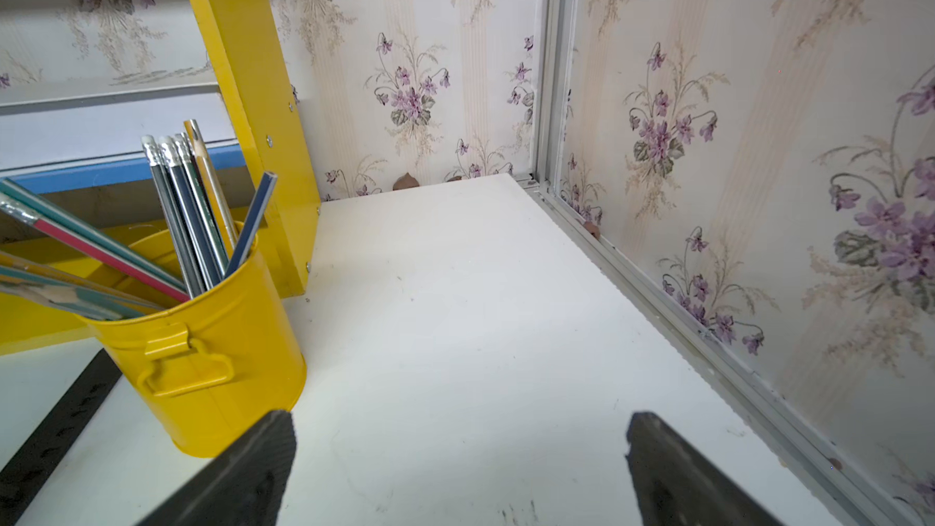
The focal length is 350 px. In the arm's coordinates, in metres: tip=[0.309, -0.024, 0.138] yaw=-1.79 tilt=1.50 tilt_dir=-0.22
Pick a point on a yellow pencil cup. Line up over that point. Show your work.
Yellow pencil cup: pixel (209, 351)
Where the gripper would land: below the image
Error right in the image ≈ -0.138 m
Error up in the image ≈ 0.076 m
Image right, in the arm's axes = (cos(yaw), sin(yaw)) = (cos(-1.79), sin(-1.79)) = (-0.217, -0.976)
Image up, in the arm's axes = (-sin(yaw), cos(yaw)) = (0.976, -0.217)
Move = error right · image right + error up · image up = -0.138 · (-0.217, -0.976) + 0.076 · (0.976, -0.217) = (0.104, 0.118) m
Target = tip + move = (0.309, -0.024) + (0.104, 0.118) = (0.413, 0.094) m
Length of the move = √(0.104² + 0.118²) = 0.157 m
Lined up before moving (within 0.02 m)? 0.157 ≥ 0.02, so no
